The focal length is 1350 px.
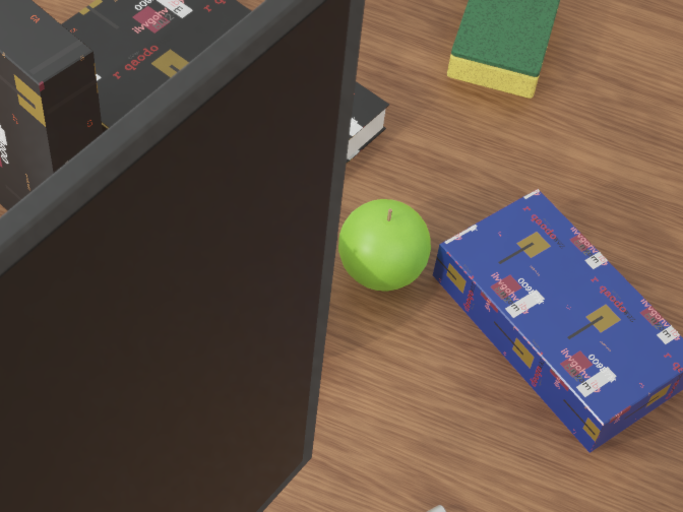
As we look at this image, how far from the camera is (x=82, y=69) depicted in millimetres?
772

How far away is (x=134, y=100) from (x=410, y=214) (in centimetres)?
22.0

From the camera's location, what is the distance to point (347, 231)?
87.8cm

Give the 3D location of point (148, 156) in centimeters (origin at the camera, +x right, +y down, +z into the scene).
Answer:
(-5.2, -2.7, 36.5)

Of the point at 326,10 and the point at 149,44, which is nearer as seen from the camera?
the point at 326,10

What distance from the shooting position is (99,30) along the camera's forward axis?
3.237 feet

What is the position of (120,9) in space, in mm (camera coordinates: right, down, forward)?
(-164, -183, 1001)

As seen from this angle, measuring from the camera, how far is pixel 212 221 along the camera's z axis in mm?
423

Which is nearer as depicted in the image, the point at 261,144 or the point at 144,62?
the point at 261,144

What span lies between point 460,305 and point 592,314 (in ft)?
0.293

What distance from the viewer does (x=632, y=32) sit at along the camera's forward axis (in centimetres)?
106.4

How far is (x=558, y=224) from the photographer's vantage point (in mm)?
900

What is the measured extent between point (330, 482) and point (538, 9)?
0.415 m

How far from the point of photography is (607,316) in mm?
860

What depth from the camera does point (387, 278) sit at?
872mm

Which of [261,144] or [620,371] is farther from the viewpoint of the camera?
[620,371]

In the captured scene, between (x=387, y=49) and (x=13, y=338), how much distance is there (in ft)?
2.324

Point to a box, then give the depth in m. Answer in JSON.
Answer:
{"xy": [565, 318], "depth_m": 0.857}
